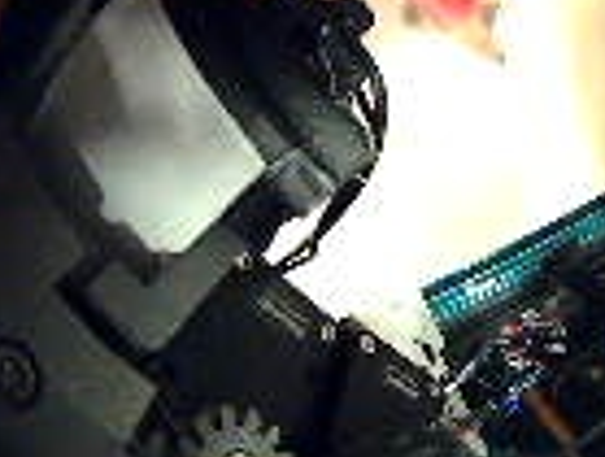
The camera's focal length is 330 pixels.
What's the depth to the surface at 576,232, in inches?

Roughly 11 in.

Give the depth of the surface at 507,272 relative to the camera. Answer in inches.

12 in from the camera.

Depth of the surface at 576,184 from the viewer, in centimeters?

Estimated at 19 cm.

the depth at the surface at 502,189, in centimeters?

Roughly 20 cm.

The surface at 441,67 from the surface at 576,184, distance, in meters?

Close to 0.15 m.

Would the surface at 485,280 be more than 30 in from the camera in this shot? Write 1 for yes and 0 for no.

0

